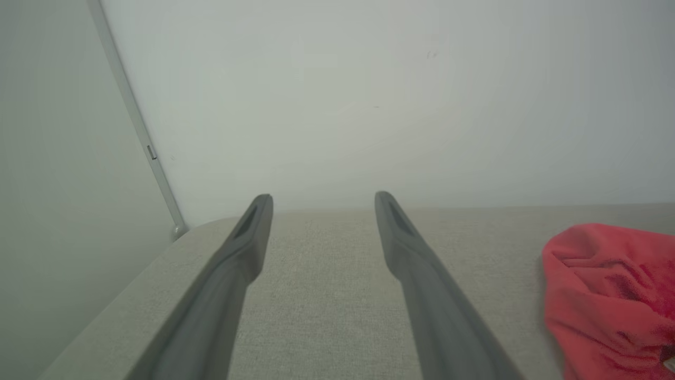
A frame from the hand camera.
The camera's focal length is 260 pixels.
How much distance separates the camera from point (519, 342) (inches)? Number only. 8.6
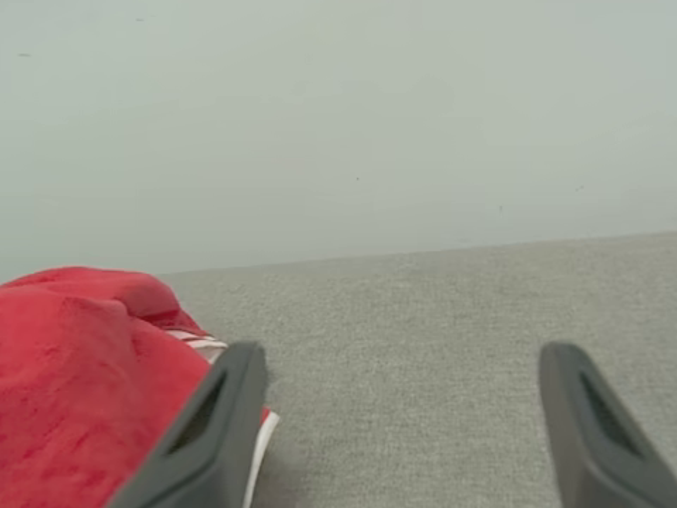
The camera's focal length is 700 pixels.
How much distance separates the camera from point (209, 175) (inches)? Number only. 27.0
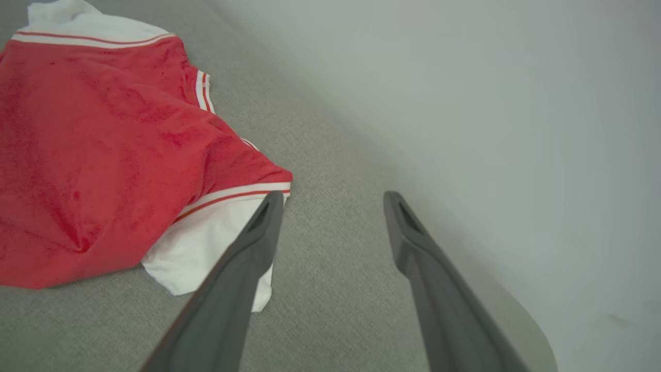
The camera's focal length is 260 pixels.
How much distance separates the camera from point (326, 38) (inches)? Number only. 18.8
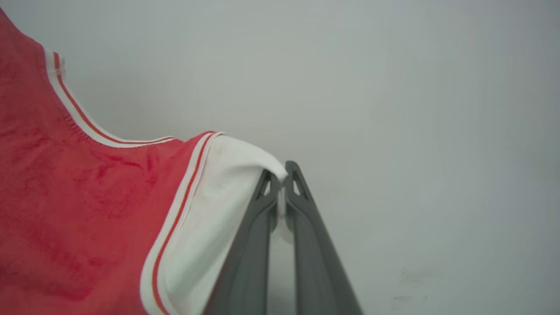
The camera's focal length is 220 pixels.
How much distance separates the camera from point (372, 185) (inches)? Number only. 16.2
